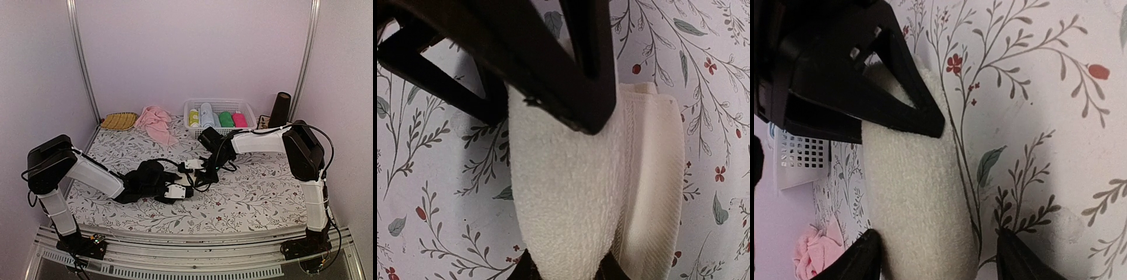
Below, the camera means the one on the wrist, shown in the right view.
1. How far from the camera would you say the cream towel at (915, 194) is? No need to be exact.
91 millimetres
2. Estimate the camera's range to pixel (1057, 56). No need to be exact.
83 millimetres
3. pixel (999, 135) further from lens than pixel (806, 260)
no
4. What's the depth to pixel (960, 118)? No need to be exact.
127 millimetres
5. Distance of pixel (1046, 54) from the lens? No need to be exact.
88 millimetres
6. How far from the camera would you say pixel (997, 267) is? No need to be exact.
92 millimetres
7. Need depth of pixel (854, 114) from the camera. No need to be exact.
81 millimetres
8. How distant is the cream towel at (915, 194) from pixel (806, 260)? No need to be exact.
437 millimetres
